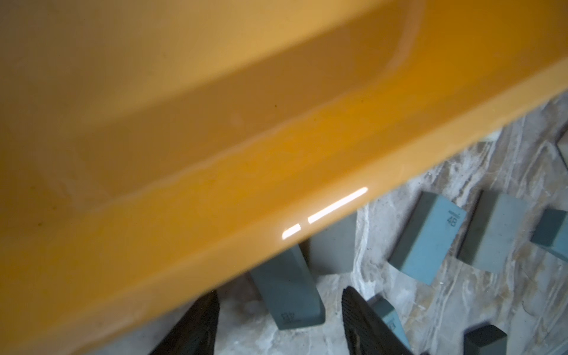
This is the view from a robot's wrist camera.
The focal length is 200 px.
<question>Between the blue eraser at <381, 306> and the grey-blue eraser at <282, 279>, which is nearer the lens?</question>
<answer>Looks like the grey-blue eraser.</answer>
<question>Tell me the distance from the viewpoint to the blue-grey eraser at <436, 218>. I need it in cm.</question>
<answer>Around 10.6 centimeters.</answer>
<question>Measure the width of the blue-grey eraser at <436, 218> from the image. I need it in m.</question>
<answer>Around 0.026 meters, I'd say.</answer>
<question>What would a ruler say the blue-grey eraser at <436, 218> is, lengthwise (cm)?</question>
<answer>4.3 centimeters.</answer>
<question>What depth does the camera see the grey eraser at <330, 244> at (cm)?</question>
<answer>The camera is 9.5 centimeters from the grey eraser at <330, 244>.</answer>
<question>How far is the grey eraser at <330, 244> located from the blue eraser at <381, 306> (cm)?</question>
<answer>It comes to 5.4 centimeters.</answer>
